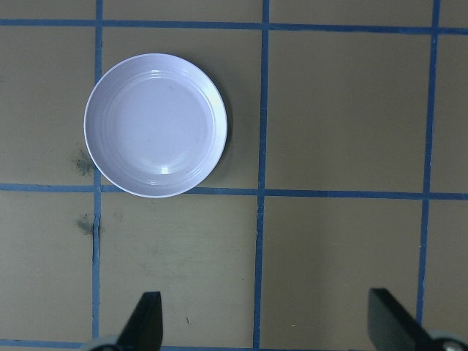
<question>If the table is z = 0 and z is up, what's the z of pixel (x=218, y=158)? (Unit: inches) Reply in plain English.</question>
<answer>Pixel (x=218, y=158) is 1.0 inches above the table.</answer>
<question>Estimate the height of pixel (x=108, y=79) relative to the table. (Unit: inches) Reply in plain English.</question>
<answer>Relative to the table, the height of pixel (x=108, y=79) is 0.9 inches.</answer>
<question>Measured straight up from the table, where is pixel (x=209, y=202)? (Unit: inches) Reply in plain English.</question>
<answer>Pixel (x=209, y=202) is 0.0 inches above the table.</answer>
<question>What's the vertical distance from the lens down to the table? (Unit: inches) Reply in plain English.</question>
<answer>The lens's height over the table is 19.4 inches.</answer>
